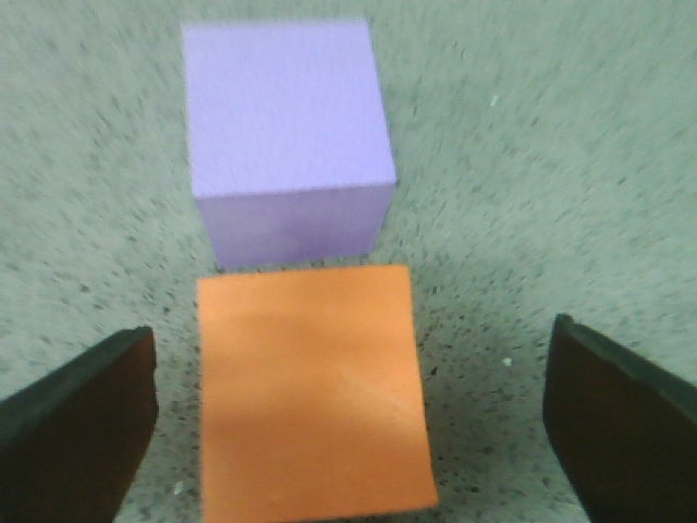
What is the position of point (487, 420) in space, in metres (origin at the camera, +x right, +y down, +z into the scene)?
(0.050, 0.066, 0.195)

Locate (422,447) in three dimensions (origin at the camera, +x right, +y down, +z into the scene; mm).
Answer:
(18, 53, 134)

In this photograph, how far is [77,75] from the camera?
0.771 ft

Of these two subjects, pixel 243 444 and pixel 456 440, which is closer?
pixel 243 444

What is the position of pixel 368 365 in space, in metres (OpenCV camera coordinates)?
(0.005, 0.034, 0.141)

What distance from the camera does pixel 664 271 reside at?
0.224 meters

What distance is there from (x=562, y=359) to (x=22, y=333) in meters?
0.183

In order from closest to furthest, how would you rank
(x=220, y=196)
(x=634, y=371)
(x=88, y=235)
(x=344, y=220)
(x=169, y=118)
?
1. (x=634, y=371)
2. (x=220, y=196)
3. (x=344, y=220)
4. (x=88, y=235)
5. (x=169, y=118)

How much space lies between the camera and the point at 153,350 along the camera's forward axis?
0.097 meters

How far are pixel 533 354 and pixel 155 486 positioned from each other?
0.466 feet

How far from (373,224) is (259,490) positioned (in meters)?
0.094

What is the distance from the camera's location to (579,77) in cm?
26.0

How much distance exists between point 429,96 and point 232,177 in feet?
0.405

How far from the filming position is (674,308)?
0.714ft

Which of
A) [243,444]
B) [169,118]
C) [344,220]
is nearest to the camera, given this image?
[243,444]

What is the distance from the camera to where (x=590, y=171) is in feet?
0.787

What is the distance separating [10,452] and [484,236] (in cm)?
18.9

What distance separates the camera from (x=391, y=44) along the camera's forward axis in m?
0.254

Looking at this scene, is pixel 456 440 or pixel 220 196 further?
pixel 456 440

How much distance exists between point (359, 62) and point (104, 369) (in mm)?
129

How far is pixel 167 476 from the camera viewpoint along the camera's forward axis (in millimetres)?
178

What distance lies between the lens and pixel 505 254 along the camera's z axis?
8.69 inches

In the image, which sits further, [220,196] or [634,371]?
[220,196]
